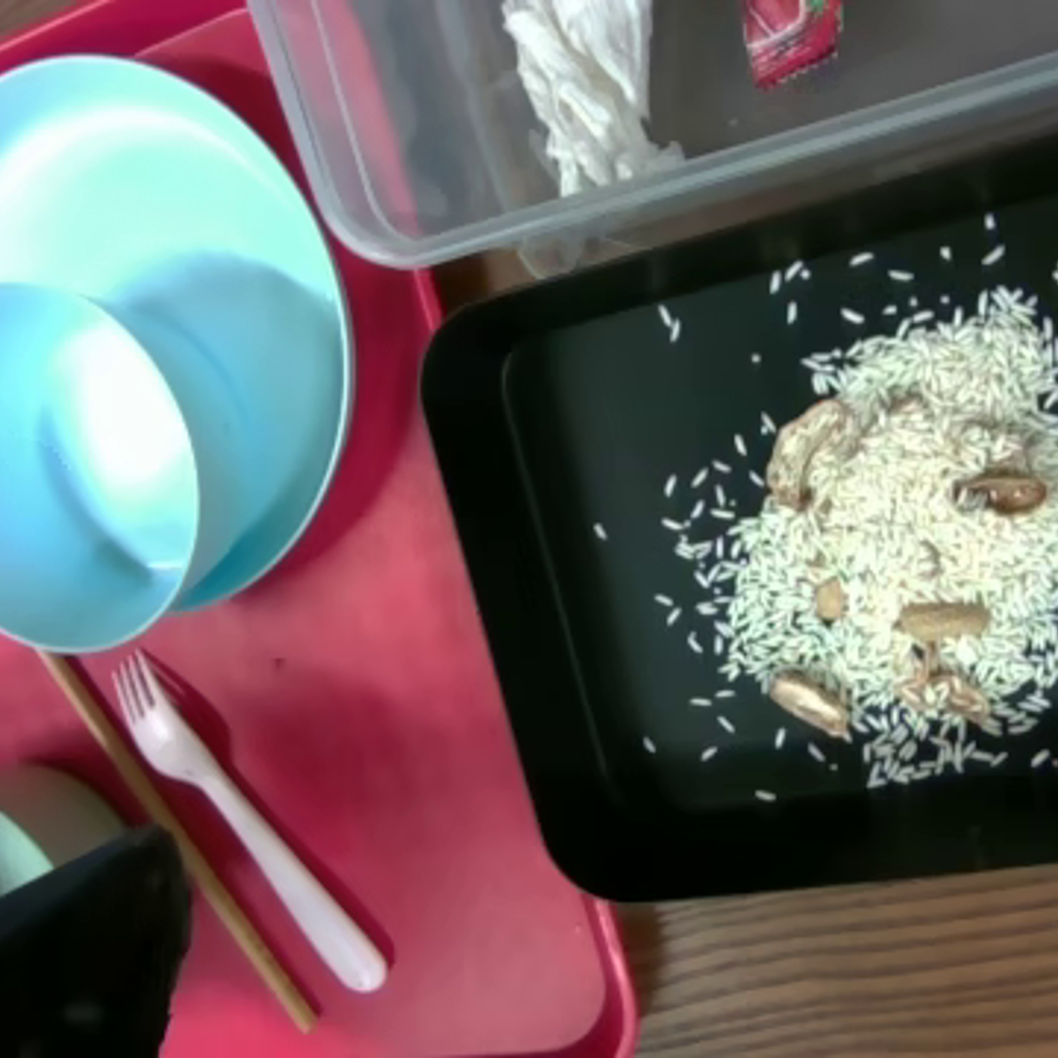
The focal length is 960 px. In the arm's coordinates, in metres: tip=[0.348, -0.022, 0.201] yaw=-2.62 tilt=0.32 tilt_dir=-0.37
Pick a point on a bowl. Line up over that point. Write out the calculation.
Bowl: pixel (60, 430)
Where the gripper would land: (784, 523)
Offset right in the image ≈ -0.262 m
Offset up in the image ≈ 0.022 m
Image right, in the arm's axes = (cos(yaw), sin(yaw)) = (cos(-2.62), sin(-2.62)) = (-0.867, -0.498)
Image up, in the arm's axes = (-sin(yaw), cos(yaw)) = (0.498, -0.867)
Move = offset right × image right + offset up × image up = -0.262 × (-0.867, -0.498) + 0.022 × (0.498, -0.867) = (0.238, 0.111) m
Goal = tip + move = (0.348, -0.022) + (0.238, 0.111) = (0.586, 0.089) m
Length of the move = √(0.238² + 0.111²) = 0.263 m
Lined up before moving (within 0.02 m)? 0.263 ≥ 0.02, so no
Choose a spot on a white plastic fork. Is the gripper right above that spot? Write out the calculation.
White plastic fork: pixel (166, 739)
Where the gripper would land: (784, 523)
Offset right in the image ≈ -0.227 m
Offset up in the image ≈ -0.092 m
Image right, in the arm's axes = (cos(yaw), sin(yaw)) = (cos(-2.62), sin(-2.62)) = (-0.867, -0.498)
Image up, in the arm's axes = (-sin(yaw), cos(yaw)) = (0.498, -0.867)
Move = offset right × image right + offset up × image up = -0.227 × (-0.867, -0.498) + (-0.092) × (0.498, -0.867) = (0.151, 0.193) m
Goal = tip + move = (0.348, -0.022) + (0.151, 0.193) = (0.499, 0.171) m
Length of the move = √(0.151² + 0.193²) = 0.245 m
Lined up (within 0.02 m)? 0.245 ≥ 0.02, so no
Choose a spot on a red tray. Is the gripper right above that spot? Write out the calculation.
Red tray: pixel (336, 665)
Where the gripper would land: (784, 523)
Offset right in the image ≈ -0.159 m
Offset up in the image ≈ -0.061 m
Image right, in the arm's axes = (cos(yaw), sin(yaw)) = (cos(-2.62), sin(-2.62)) = (-0.867, -0.498)
Image up, in the arm's axes = (-sin(yaw), cos(yaw)) = (0.498, -0.867)
Move = offset right × image right + offset up × image up = -0.159 × (-0.867, -0.498) + (-0.061) × (0.498, -0.867) = (0.107, 0.132) m
Goal = tip + move = (0.348, -0.022) + (0.107, 0.132) = (0.455, 0.110) m
Length of the move = √(0.107² + 0.132²) = 0.170 m
Lined up (within 0.02 m)? 0.170 ≥ 0.02, so no
